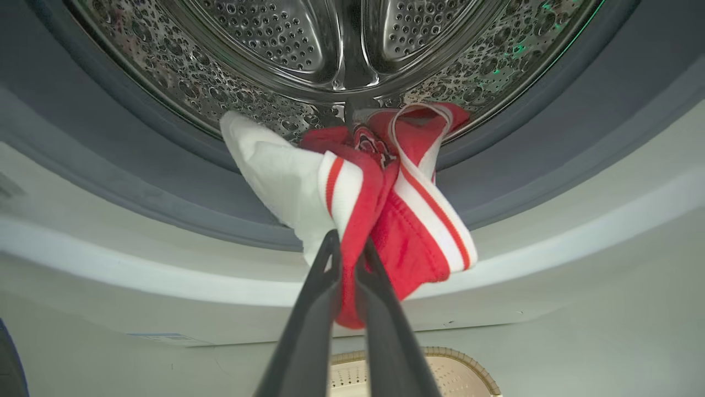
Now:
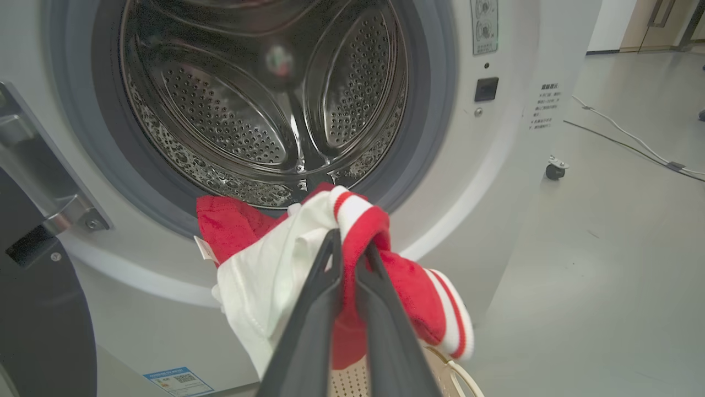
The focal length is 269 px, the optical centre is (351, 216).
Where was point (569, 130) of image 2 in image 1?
hidden
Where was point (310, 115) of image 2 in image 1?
[367, 4]
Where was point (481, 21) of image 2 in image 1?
out of view
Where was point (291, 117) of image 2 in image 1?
[337, 2]
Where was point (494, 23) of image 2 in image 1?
out of view
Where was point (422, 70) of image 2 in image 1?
out of view
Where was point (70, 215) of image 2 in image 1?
out of view
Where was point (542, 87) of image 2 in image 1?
out of view
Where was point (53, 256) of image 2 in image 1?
out of view
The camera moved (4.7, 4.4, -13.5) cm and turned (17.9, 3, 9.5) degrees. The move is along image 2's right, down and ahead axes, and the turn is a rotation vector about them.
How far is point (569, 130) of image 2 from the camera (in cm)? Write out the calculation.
Match in image 1: hidden, so can't triangulate
Depth by eye ≈ 125.5 cm
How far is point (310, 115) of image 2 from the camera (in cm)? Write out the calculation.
Match in image 1: (367, 4)
Lens distortion: too large to triangulate
Depth by eye ≈ 55.3 cm
